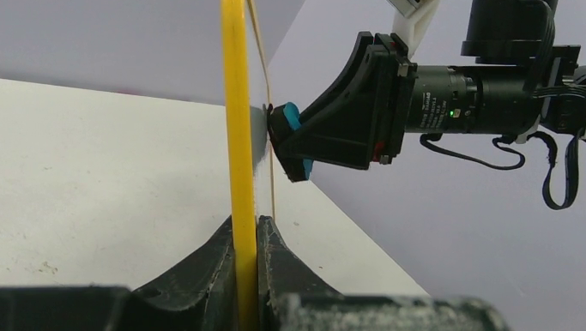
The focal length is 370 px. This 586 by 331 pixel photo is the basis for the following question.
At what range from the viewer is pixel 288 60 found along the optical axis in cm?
91.4

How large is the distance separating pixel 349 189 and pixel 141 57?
19.81 inches

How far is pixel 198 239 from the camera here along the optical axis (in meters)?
0.479

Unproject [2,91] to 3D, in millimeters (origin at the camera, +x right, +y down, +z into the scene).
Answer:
(-412, -106, 494)

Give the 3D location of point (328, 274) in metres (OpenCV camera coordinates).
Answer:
(0.054, 0.171, 0.579)

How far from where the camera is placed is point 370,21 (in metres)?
0.796

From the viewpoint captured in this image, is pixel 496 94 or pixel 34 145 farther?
pixel 34 145

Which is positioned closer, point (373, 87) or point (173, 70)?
point (373, 87)

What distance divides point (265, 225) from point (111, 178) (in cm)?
42.0

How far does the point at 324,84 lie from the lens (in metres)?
0.860

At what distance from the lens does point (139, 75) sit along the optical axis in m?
0.700

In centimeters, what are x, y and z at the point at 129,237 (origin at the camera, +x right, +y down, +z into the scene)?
(-19.0, 8.3, 41.4)

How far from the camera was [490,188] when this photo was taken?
685mm

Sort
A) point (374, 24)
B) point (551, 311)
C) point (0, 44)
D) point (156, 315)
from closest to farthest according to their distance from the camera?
point (156, 315) → point (0, 44) → point (551, 311) → point (374, 24)

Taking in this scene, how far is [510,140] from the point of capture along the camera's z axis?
32.3 cm

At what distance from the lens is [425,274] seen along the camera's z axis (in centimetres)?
75.0

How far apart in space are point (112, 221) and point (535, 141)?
2.173ft

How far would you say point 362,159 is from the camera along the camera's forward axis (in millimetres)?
322

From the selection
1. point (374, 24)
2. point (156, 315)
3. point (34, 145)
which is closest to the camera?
point (156, 315)

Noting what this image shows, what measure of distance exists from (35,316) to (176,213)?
1.598ft

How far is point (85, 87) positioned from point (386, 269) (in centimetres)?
63.9

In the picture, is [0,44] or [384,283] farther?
[384,283]

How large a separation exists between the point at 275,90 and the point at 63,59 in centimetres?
48.7
